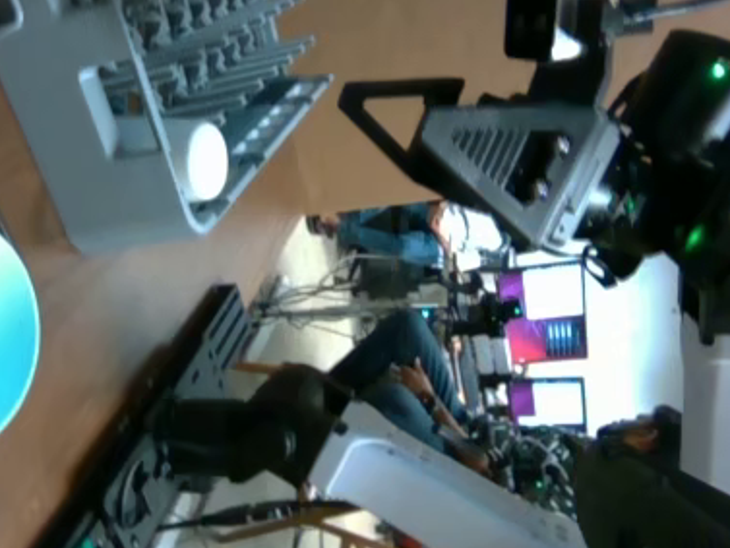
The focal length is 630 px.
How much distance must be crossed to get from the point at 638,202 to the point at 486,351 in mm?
2193

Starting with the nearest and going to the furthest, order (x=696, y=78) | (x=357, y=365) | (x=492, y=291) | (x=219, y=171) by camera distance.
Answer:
(x=696, y=78) → (x=219, y=171) → (x=357, y=365) → (x=492, y=291)

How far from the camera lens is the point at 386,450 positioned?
1.523 feet

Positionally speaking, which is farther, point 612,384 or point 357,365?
point 612,384

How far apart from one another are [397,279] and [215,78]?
9.344 feet

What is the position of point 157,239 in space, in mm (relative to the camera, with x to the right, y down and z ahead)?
(-150, -25, 438)

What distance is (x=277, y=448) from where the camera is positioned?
1.501 feet

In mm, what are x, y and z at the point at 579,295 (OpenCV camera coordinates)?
(977, 96, 3097)

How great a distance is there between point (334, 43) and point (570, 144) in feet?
2.072

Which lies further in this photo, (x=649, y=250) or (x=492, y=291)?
(x=492, y=291)

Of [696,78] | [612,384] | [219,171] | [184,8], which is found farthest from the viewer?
[612,384]

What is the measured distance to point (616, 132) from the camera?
32.7 cm

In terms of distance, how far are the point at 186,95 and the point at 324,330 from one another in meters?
2.898

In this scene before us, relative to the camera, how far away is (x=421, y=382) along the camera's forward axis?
2108 millimetres

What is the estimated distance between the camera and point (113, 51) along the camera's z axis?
36.6 centimetres

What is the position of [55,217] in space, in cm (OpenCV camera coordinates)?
(-22.4, -4.0, 42.7)

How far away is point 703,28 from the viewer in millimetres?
806

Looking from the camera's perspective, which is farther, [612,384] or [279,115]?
[612,384]

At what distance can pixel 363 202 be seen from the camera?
0.997 meters

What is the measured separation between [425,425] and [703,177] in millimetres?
1622

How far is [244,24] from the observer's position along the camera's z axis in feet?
2.275

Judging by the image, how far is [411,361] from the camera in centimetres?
216.6

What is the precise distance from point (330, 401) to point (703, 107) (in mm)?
313
